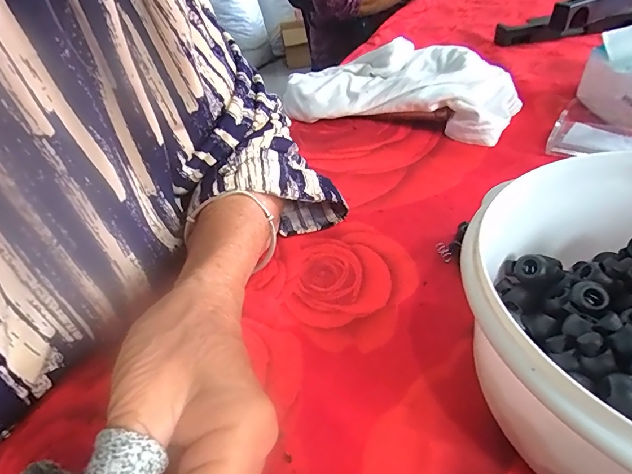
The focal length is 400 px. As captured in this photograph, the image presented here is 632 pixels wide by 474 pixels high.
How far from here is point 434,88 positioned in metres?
0.37

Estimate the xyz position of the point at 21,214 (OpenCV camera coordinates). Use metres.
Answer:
(-0.128, -0.010, 0.174)

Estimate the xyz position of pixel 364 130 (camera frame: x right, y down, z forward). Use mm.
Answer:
(50, -109, 406)

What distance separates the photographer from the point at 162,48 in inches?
8.35

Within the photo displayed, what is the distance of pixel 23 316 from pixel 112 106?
11.2cm

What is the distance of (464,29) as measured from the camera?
2.063 feet

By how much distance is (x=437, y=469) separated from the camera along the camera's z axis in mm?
167

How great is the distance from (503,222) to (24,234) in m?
0.23

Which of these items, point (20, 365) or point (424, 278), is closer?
point (20, 365)

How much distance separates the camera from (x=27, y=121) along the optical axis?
17.2 centimetres

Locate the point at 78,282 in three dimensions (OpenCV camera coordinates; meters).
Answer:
(-0.120, 0.023, 0.202)

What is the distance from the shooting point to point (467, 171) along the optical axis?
0.34m

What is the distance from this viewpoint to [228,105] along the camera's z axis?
0.880 feet

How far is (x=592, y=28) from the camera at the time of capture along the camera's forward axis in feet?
1.71

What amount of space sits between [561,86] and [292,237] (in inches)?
13.51

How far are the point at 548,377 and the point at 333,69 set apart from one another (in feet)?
1.37

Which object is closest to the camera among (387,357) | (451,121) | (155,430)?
(155,430)

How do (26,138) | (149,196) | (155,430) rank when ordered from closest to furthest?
(155,430) < (26,138) < (149,196)

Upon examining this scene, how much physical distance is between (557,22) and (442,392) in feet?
1.79

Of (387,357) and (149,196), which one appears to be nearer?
(387,357)

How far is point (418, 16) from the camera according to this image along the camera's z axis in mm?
728

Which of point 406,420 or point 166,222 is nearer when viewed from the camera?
point 406,420

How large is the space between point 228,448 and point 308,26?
1.06 metres
